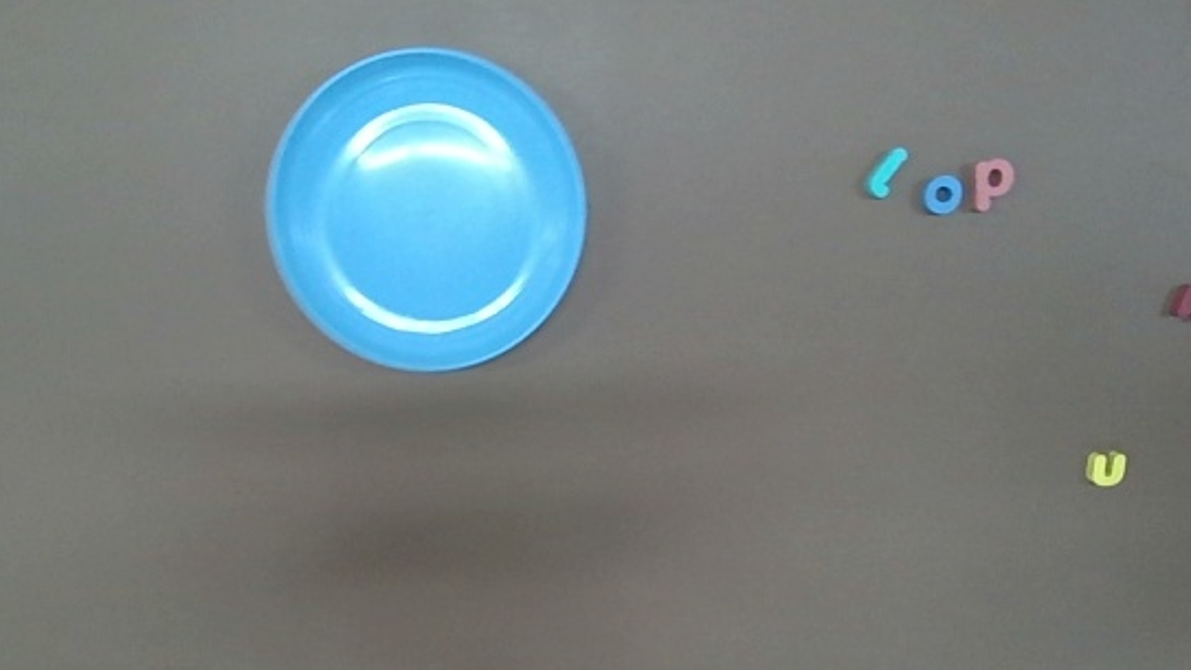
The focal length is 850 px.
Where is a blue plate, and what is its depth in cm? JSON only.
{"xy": [425, 185], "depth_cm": 54.4}
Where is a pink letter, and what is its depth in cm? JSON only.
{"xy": [992, 174], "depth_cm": 56.4}
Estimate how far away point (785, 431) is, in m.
0.60
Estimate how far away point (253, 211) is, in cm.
55.2
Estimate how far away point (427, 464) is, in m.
0.60
